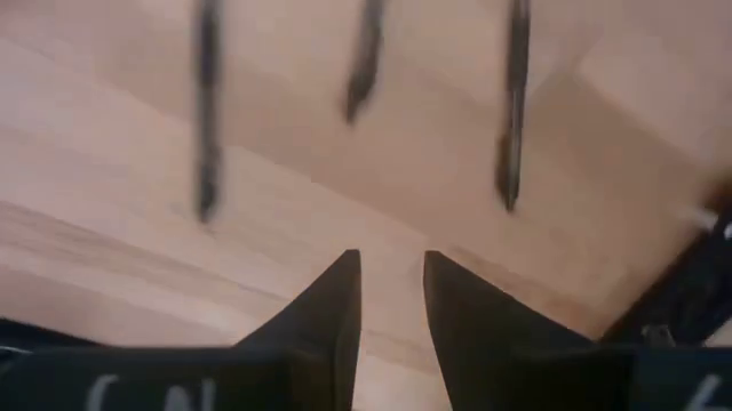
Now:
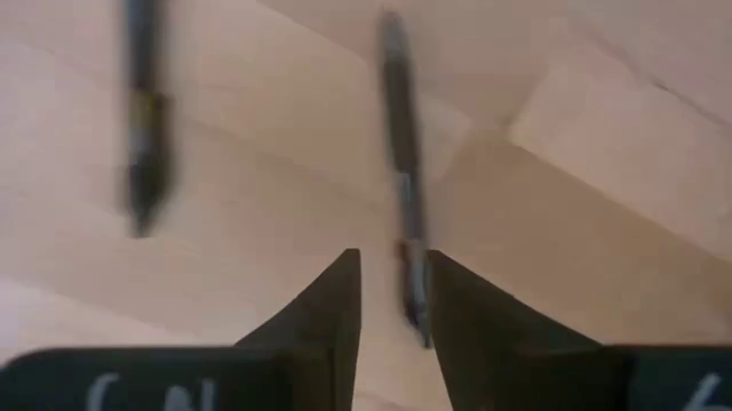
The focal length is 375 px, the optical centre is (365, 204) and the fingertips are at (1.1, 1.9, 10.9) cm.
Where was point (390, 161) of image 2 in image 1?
[506, 82]
